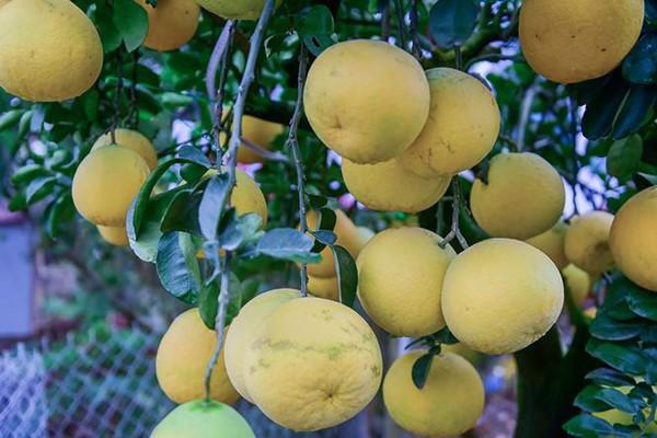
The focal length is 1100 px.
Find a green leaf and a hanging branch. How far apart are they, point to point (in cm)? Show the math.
Green leaf: at (345, 275), depth ≈ 135.6 cm
Hanging branch: at (298, 157), depth ≈ 132.0 cm
Offset in the image plane ≈ 15.4 cm
Depth offset = 135.6 - 132.0 = 3.6 cm
Distance = sqrt(offset in the image plane^2 + depth offset^2) = sqrt(15.4^2 + 3.6^2) = 15.8 cm
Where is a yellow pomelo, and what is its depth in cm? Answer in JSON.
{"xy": [312, 365], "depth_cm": 118.0}
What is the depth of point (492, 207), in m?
1.660
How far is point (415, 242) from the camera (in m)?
1.414
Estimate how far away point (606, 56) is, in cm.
141.3
